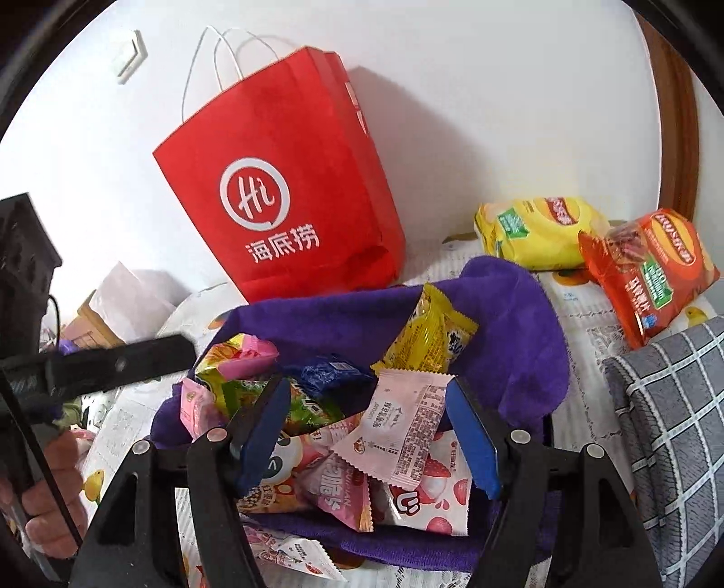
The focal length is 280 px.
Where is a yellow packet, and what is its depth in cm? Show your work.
Location: (430, 335)
Edge pixels: (402, 328), (451, 360)
Apparent size = sqrt((451 - 402)**2 + (360 - 328)**2) = 59 px
Actual size ~ 4.0 cm
Depth = focal length * actual size / apparent size = 280 * 4.0 / 59 = 19.0 cm
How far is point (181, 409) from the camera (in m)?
0.199
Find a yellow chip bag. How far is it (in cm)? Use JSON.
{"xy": [534, 235], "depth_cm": 23.6}
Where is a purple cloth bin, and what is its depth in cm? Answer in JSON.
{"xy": [520, 317], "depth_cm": 18.2}
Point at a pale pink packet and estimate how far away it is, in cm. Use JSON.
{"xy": [398, 430], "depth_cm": 14.1}
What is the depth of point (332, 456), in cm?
14.0
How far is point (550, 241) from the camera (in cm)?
23.1
